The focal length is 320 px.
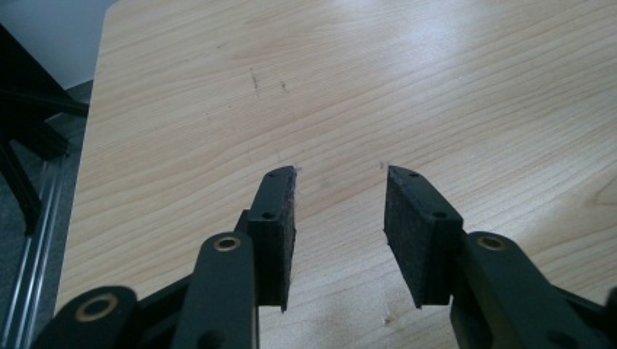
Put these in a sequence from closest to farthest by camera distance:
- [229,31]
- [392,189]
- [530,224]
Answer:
[392,189], [530,224], [229,31]

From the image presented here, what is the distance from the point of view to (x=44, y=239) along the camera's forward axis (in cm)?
111.6

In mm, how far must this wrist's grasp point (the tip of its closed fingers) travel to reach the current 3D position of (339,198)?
68

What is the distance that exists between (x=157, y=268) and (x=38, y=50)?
144.7 centimetres

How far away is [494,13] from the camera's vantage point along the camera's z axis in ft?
0.816

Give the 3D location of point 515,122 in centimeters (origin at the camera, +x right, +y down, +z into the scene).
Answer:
(12.4, -3.0, 18.6)

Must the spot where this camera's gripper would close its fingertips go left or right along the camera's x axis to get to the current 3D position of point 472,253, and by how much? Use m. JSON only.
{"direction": "right", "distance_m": 0.024}

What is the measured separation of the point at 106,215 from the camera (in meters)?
0.205

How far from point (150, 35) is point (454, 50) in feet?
1.005

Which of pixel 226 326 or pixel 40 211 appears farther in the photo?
pixel 40 211

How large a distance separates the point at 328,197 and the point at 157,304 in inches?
4.89

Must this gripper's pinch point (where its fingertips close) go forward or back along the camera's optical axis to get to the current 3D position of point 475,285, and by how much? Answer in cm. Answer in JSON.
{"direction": "back", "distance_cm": 4.9}

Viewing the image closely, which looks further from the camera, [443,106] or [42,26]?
[42,26]

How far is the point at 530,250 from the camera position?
14.4cm

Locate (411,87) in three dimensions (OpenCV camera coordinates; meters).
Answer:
(0.072, -0.059, 0.219)

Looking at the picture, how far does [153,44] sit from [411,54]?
0.853 feet

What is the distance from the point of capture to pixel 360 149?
0.646 ft

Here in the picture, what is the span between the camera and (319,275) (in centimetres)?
15.6

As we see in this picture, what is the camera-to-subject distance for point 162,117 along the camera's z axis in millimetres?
254

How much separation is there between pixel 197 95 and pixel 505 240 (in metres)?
0.249

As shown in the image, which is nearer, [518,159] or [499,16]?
[518,159]

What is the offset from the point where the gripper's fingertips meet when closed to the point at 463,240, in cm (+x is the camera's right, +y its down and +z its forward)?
(2.5, 0.9, -4.1)

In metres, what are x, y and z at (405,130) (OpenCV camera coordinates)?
(0.062, -0.027, 0.199)

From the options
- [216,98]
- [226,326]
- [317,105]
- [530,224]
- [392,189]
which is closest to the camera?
[226,326]

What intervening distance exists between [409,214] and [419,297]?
0.021 metres

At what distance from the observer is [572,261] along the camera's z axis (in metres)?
0.138

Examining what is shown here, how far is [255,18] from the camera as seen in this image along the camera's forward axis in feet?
1.047
